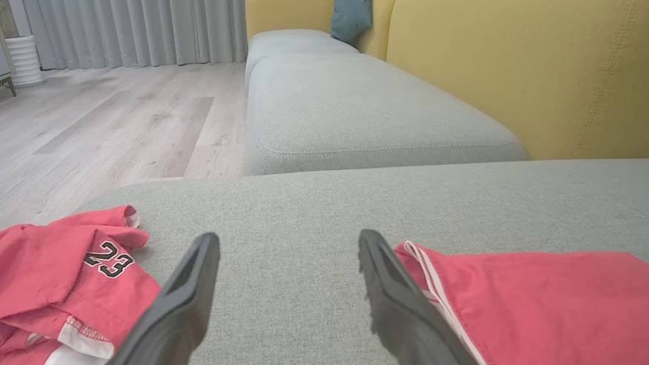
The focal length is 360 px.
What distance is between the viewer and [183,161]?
142.5cm

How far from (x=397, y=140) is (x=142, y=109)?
6.244 feet

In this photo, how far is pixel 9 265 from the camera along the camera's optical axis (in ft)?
0.76

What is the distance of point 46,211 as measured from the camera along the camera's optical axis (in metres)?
1.06

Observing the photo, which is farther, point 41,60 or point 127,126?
point 41,60

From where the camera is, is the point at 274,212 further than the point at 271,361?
Yes

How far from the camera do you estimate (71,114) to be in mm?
2000

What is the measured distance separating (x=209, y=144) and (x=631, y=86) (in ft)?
4.67

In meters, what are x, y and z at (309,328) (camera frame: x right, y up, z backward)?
(-0.011, -0.106, -0.253)

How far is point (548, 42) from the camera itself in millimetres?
759

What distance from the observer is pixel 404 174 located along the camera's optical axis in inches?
19.80

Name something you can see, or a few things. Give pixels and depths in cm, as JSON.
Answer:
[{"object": "folded garment", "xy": [585, 342], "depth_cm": 21.9}]

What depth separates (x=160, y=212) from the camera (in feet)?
1.31

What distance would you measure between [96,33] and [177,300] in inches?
163.01

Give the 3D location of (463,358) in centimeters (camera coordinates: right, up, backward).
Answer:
(2.6, -3.3, -6.6)

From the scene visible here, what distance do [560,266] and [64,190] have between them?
1.43 m

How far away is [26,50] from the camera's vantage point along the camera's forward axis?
262.5 cm
